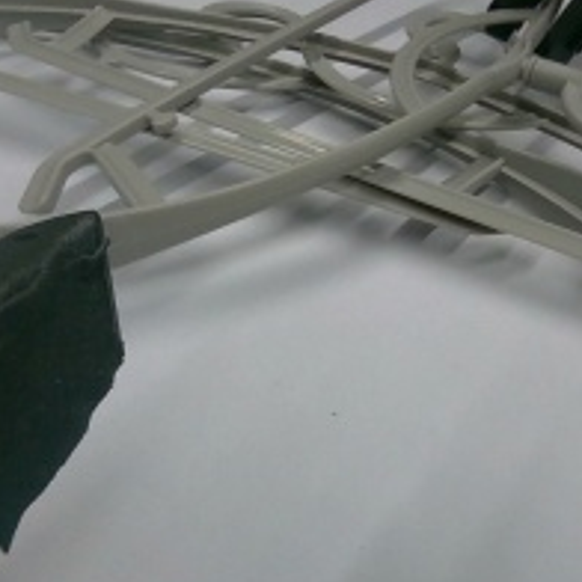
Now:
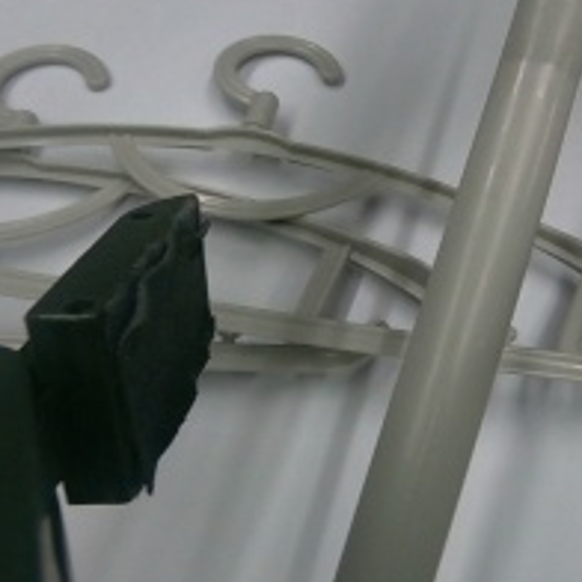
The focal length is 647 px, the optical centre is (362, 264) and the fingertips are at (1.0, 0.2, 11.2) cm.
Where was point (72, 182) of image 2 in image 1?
[256, 70]
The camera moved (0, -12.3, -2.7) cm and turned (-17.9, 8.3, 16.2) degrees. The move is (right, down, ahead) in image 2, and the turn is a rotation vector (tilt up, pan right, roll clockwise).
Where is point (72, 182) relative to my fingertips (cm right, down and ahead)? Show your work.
Match in image 1: (256, 70)
Lens distortion: small
Corrected for the turn = (256, 70) rotated by (17.9, -8.3, -16.2) degrees = (39, -132)
Disparity in y = -132 - 182 = -314 px
Pixels from centre = -132 - 264 = -396 px
Depth = (focal length * move down - pixels from centre * move ahead) / disparity = (647 * (-12.3) - (-396) * (-2.7)) / (-314) = (-7958.1 - 1069.2) / (-314) = -9027.3 / (-314) = 28.7 cm
Right of the camera = (x - centre x) * depth / focal length = (72 - 362) * 28.7 / 647 = -12.9 cm
Down from the camera = (y - centre y) * depth / focal length = (182 - 264) * 28.7 / 647 = -3.6 cm
Offset = (right, down, depth) - fingertips = (-12.9, -3.6, 28.7) - (1.0, 0.2, 11.2) = (-13.9, -3.8, 17.5) cm
Between the fingers? no
